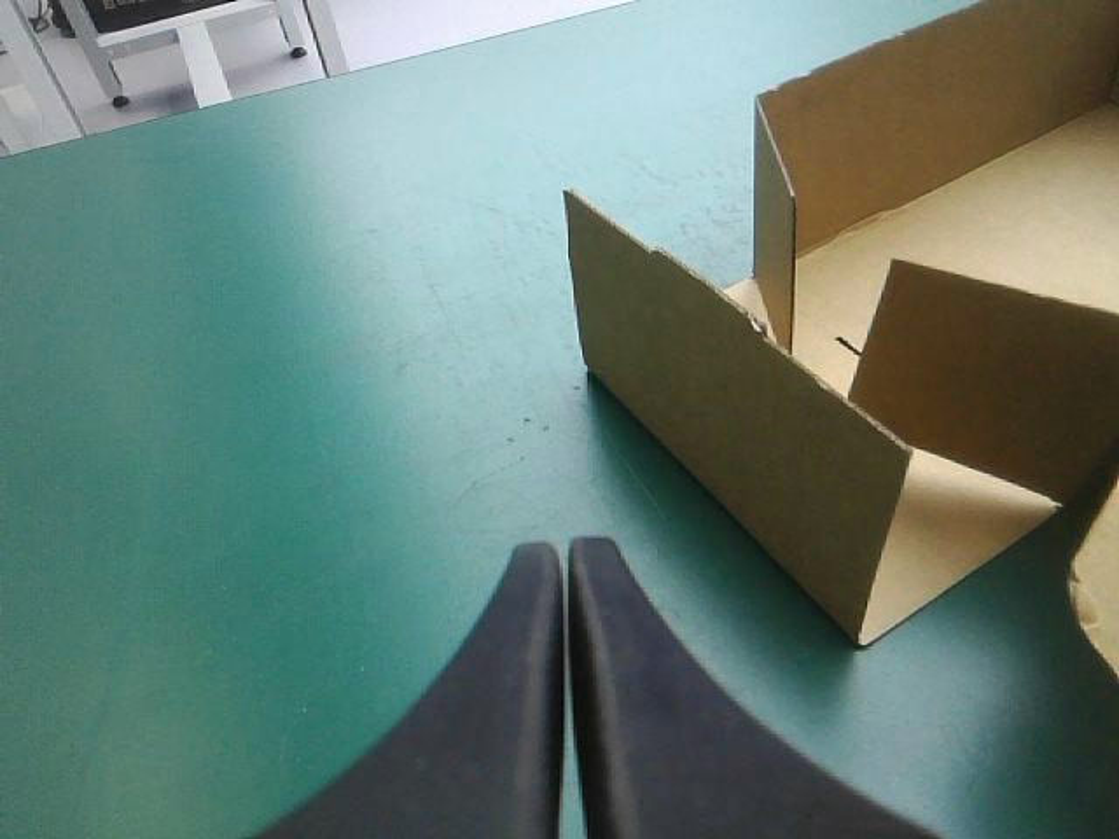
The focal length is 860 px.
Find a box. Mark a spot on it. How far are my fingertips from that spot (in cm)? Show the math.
Where the fingertips would meet: at (564, 603), depth ≈ 12.0 cm
Box: at (892, 401), depth ≈ 34.5 cm
Ahead = object depth - fingertip depth = 34.5 - 12.0 = 22.5 cm
Right of the fingertips ≈ 13.3 cm
Down from the fingertips ≈ -2.2 cm
Distance = sqrt(ahead^2 + right^2 + down^2) = sqrt(22.5^2 + 13.3^2 + (-2.2)^2) = 26.2 cm
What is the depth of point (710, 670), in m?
0.305
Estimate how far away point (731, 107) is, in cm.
61.3
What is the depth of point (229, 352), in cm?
46.7
